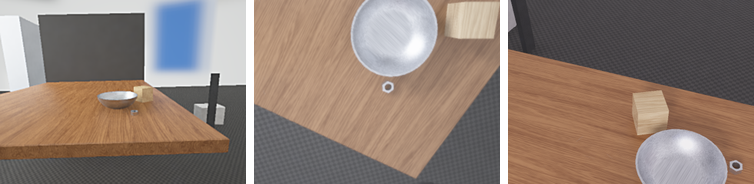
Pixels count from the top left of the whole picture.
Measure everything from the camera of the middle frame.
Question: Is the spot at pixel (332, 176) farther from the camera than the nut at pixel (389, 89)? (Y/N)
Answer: Y

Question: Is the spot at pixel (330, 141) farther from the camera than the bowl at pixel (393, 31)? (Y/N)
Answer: Y

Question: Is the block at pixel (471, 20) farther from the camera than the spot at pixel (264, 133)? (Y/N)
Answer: N

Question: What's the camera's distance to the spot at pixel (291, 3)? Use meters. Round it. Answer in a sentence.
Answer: The spot at pixel (291, 3) appears at a camera distance of 0.35 m.

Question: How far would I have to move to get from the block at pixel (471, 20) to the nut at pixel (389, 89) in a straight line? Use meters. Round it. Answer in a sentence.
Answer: The block at pixel (471, 20) and the nut at pixel (389, 89) sit about 0.17 m from each other.

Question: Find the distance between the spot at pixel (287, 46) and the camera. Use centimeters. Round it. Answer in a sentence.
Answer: The spot at pixel (287, 46) is at a depth of 37 cm.

